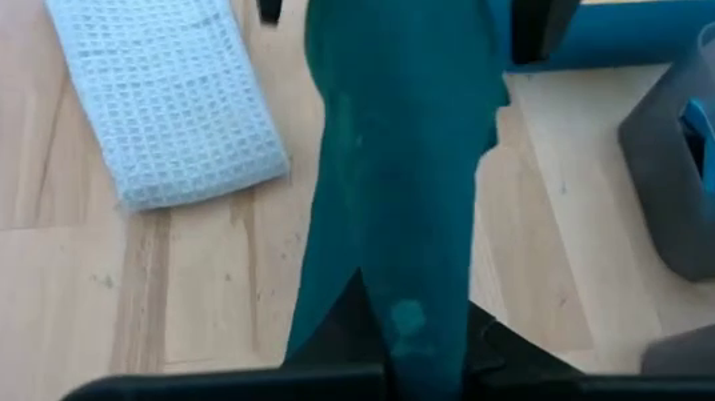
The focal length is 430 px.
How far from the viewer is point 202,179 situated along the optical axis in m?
0.240

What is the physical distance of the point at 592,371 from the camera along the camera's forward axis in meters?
0.240

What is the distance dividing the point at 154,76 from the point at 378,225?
245mm

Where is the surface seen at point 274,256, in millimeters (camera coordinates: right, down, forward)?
(-48, 32, 247)

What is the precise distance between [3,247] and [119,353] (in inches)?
3.53

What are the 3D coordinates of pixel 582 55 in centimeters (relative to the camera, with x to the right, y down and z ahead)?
(16.3, -10.6, 31.3)

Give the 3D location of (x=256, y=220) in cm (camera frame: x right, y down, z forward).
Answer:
(-5.9, 1.2, 25.4)

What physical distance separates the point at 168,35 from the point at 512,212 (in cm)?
24.9

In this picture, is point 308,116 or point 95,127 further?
point 308,116

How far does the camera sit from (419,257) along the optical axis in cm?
6.7

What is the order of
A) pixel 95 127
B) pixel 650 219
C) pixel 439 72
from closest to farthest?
pixel 439 72, pixel 95 127, pixel 650 219

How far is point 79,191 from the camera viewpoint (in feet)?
0.819

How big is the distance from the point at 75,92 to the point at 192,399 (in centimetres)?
30.5

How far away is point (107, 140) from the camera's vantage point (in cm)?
24.0

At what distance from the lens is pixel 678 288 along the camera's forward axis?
266mm

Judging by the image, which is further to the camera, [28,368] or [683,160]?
[683,160]

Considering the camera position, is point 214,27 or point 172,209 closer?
point 172,209

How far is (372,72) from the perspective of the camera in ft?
0.249

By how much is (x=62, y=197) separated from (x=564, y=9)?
0.266 m

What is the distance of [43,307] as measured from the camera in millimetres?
223

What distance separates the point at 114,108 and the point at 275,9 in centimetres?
20.0

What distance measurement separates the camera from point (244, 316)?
0.762 ft

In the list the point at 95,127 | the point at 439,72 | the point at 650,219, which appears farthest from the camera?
the point at 650,219
